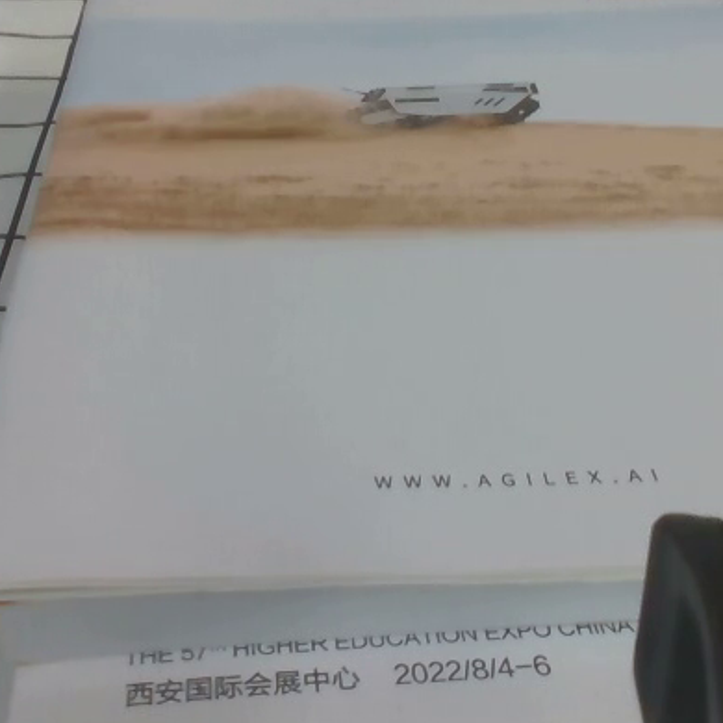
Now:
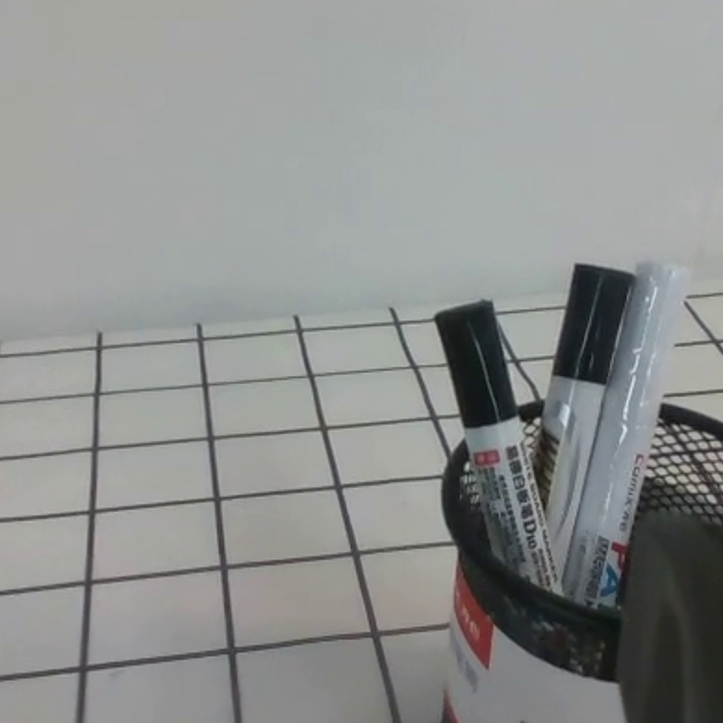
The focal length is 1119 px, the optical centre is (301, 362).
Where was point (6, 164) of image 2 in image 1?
out of view
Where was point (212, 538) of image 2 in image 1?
out of view
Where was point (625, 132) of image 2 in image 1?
out of view
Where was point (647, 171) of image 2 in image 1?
out of view
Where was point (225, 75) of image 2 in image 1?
out of view
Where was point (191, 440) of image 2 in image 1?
out of view
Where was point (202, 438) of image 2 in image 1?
out of view
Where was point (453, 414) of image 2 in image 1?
out of view
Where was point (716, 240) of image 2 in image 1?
out of view
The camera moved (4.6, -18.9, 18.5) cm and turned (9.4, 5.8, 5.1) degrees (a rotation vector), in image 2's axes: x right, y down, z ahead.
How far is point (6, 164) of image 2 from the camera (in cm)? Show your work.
Match in image 1: out of view, so can't triangulate
Depth by eye ≈ 50.7 cm
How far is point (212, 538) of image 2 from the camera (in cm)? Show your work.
Match in image 1: out of view, so can't triangulate
Depth by eye ≈ 42.9 cm
